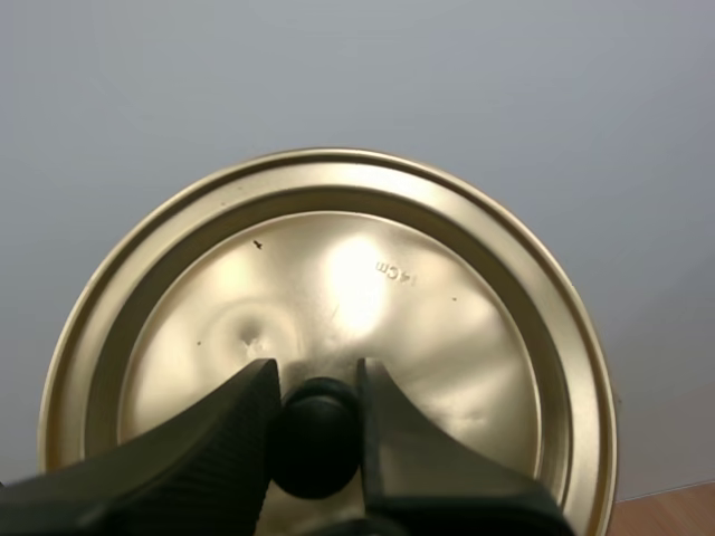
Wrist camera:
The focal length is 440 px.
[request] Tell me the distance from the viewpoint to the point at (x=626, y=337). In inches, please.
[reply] 19.8
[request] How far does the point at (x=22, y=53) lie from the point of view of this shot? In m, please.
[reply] 0.348
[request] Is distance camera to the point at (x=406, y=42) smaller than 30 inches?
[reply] yep
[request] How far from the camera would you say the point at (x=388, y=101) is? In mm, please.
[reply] 388
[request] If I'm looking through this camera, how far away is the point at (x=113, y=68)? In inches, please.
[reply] 14.0
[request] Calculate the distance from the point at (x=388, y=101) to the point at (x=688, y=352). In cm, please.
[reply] 46.3
